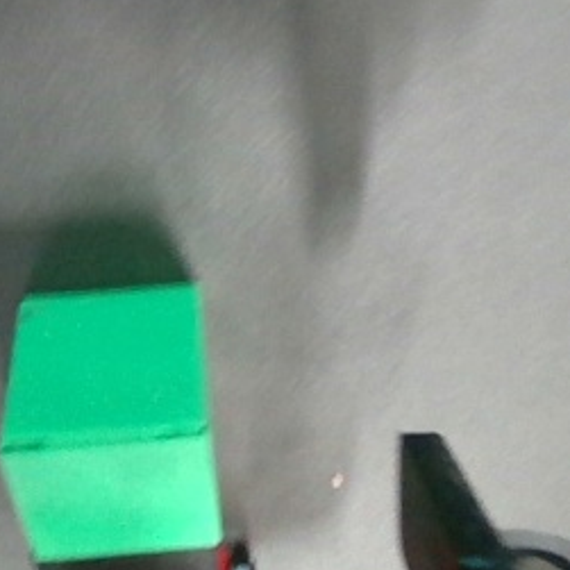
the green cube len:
4.7cm.
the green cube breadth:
3.3cm.
